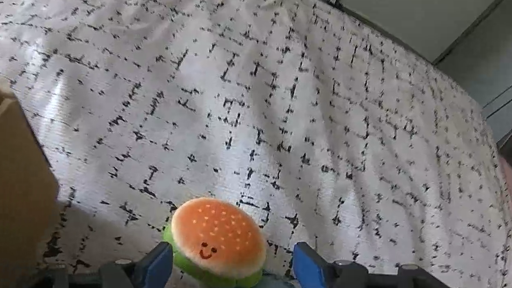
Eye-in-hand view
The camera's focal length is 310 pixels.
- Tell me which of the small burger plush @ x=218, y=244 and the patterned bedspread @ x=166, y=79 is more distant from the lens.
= patterned bedspread
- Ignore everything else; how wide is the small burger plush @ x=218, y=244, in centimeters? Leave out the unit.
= 5.9
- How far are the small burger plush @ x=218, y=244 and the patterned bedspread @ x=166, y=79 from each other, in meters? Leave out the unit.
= 0.146
